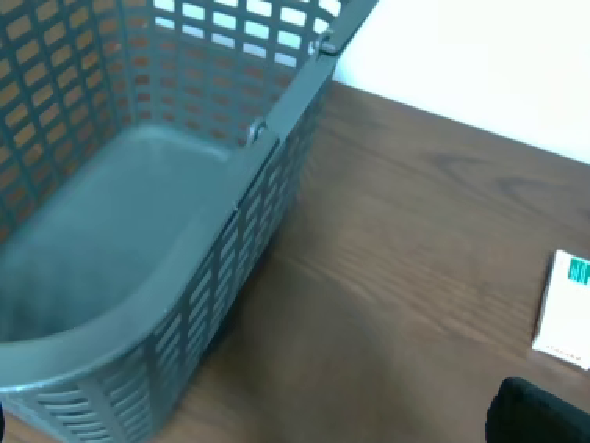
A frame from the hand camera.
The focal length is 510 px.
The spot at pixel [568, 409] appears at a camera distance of 3.3 in.
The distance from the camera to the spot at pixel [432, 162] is 27.0 in.
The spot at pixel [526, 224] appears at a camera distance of 24.8 in.
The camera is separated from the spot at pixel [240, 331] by 19.4 in.
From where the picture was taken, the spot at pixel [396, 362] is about 19.4 in away.
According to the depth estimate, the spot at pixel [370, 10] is 14.8 in from the camera.
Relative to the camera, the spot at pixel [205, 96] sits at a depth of 23.1 in.
